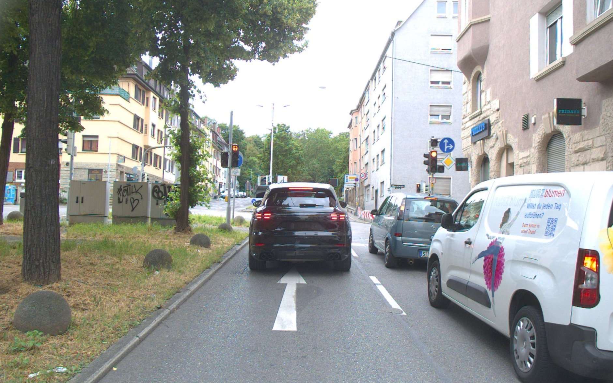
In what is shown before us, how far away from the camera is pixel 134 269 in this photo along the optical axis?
880 centimetres

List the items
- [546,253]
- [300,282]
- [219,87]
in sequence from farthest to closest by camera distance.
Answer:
[219,87]
[300,282]
[546,253]

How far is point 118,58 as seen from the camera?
864 centimetres

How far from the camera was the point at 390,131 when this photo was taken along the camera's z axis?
42.5 metres

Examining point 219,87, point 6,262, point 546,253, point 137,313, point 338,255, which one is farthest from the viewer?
point 219,87

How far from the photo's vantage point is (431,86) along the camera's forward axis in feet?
135

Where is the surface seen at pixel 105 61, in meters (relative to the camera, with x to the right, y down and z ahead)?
(-3.34, -2.05, 8.78)

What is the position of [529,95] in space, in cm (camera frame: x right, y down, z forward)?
(687, -281, 1611)

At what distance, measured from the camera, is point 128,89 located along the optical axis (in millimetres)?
54464

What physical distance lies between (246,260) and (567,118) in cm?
837

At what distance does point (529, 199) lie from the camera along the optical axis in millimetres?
5047

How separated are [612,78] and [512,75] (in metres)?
5.85

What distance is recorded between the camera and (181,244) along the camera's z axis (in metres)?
12.7

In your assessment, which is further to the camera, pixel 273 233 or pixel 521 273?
pixel 273 233

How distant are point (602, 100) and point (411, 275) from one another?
6.20m

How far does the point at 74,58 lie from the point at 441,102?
3529cm

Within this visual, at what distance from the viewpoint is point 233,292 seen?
321 inches

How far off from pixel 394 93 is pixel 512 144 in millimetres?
24505

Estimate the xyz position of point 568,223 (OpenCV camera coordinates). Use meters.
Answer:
(2.14, 0.25, 4.28)

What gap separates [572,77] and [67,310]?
13.0 m

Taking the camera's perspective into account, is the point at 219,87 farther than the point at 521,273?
Yes

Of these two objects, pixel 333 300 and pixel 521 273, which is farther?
pixel 333 300

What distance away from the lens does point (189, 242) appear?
1330 cm
